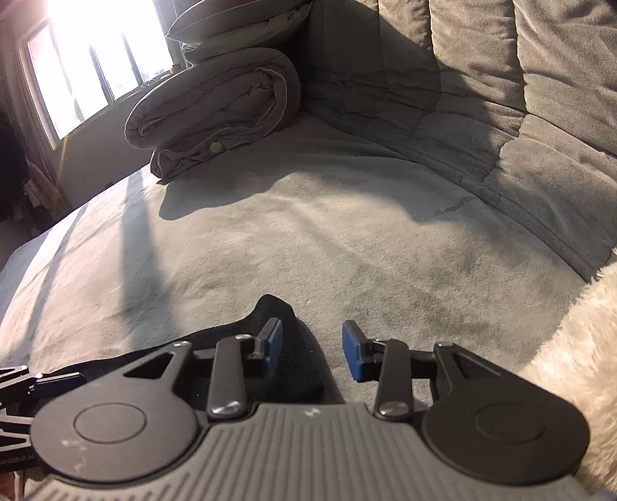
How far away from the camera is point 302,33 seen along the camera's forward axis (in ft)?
2.121

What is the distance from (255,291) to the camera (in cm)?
25.5

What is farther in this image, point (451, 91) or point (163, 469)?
point (451, 91)

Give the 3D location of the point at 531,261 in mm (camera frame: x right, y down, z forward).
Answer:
(161, 4, 163)

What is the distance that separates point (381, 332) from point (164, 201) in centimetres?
56.5

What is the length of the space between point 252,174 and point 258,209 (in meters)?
0.148

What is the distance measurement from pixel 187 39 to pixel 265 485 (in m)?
0.878

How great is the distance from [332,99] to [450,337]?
23.65 inches

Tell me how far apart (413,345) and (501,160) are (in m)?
0.190

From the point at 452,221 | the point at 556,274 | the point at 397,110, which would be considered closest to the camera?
the point at 556,274

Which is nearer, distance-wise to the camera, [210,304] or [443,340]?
[443,340]

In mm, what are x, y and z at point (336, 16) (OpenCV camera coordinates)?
(58, -530, 468)

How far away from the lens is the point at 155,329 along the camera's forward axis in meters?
0.258

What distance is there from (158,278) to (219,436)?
33.0 centimetres

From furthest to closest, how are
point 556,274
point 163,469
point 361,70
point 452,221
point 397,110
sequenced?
point 361,70 → point 397,110 → point 452,221 → point 556,274 → point 163,469

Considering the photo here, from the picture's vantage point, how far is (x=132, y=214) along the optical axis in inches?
23.23

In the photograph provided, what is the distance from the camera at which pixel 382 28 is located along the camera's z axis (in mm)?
347

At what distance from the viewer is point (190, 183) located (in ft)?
1.960

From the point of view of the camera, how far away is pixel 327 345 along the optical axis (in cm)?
18.7

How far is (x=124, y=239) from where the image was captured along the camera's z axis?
1.575ft

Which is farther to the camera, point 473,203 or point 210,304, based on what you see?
point 210,304

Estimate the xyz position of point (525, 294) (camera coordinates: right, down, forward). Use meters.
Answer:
(0.145, 0.026, 0.152)

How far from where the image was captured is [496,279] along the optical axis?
17.1cm
